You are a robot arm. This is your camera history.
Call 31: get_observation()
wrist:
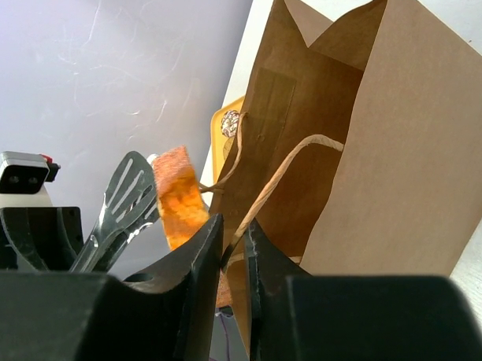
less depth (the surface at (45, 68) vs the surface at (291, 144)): surface at (291, 144)
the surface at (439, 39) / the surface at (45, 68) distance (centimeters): 68.2
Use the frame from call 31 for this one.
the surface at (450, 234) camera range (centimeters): 32.4
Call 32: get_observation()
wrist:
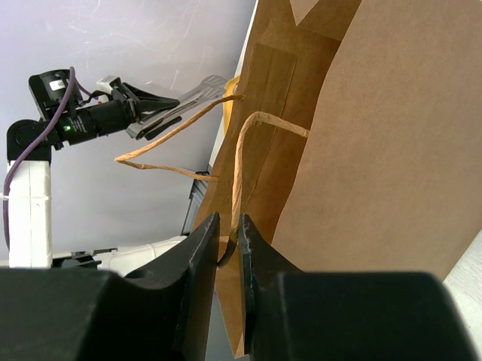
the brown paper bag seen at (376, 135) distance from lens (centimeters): 16.5
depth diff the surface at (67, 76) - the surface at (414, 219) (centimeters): 25.0
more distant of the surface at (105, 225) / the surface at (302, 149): surface at (105, 225)
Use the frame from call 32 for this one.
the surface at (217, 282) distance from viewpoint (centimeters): 24.3
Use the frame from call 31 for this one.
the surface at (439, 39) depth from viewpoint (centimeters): 17.9
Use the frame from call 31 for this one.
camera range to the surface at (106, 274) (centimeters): 3.5
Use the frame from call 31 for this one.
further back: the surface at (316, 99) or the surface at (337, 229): surface at (316, 99)
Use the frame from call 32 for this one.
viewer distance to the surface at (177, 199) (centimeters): 94.2
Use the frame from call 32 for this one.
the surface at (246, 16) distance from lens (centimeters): 74.3
